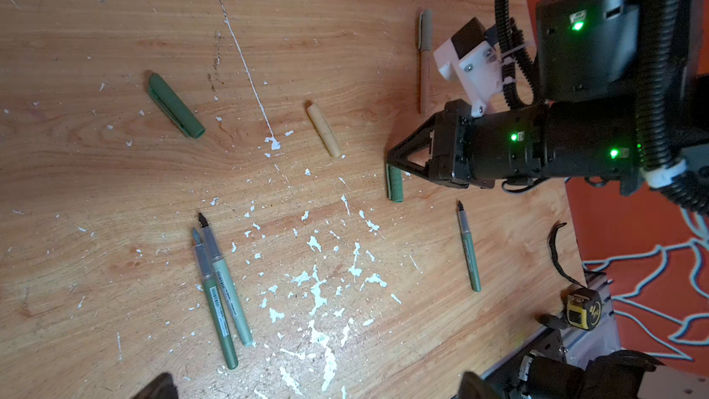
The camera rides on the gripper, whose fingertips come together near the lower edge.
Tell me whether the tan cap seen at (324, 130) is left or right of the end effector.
Right

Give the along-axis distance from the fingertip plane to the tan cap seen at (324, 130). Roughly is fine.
26 cm

